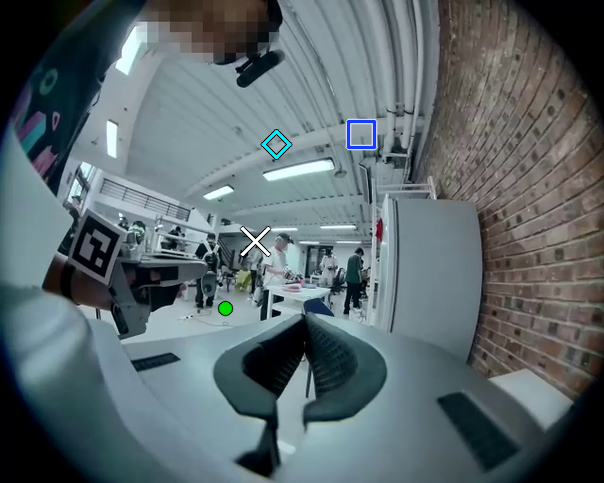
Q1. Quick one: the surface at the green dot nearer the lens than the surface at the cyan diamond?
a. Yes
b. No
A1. b

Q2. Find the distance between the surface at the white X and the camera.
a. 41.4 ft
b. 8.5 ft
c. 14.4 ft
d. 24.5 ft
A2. c

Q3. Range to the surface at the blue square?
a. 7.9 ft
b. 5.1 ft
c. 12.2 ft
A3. b

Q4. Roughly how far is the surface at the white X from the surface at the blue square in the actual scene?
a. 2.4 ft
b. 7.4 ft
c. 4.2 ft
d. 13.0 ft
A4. d

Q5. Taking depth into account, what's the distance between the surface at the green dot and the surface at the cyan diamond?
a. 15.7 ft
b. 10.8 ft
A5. b

